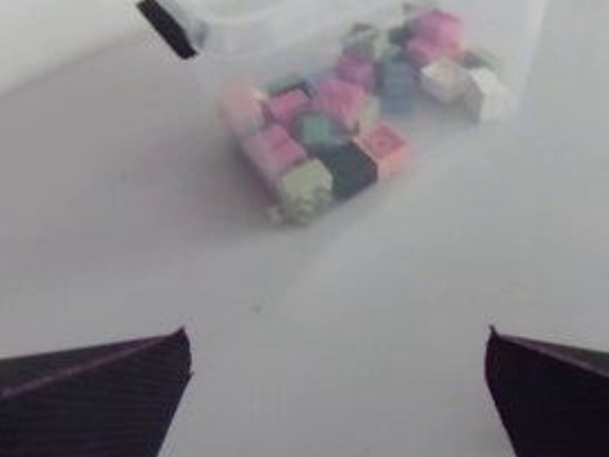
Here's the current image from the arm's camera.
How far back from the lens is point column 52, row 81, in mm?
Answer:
573 millimeters
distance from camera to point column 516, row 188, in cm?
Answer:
35.6 centimeters
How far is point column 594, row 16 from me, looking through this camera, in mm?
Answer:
498 millimeters
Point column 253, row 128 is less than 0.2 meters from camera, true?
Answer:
no
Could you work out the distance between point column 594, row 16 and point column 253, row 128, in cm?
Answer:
47.4 centimeters
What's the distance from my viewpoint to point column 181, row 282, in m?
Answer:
0.349 meters
